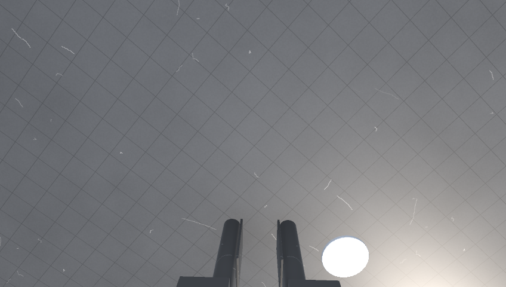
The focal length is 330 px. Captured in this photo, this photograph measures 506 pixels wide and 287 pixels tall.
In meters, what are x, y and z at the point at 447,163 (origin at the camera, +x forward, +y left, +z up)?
(0.161, -0.096, -0.010)

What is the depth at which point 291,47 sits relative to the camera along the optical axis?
145mm

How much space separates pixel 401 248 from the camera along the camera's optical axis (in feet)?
0.58

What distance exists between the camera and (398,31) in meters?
0.14

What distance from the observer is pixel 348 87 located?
150 mm

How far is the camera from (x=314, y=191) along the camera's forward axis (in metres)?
0.17

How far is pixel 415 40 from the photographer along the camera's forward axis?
5.68 inches

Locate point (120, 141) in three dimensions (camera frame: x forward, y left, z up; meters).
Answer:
(0.158, 0.064, 0.001)

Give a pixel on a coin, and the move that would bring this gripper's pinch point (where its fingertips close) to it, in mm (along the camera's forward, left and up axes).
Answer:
(345,256), offset (3, -46, -12)

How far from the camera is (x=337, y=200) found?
16.7 cm

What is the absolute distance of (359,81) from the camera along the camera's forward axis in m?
0.15

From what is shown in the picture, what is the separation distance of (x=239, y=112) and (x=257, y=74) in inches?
0.75
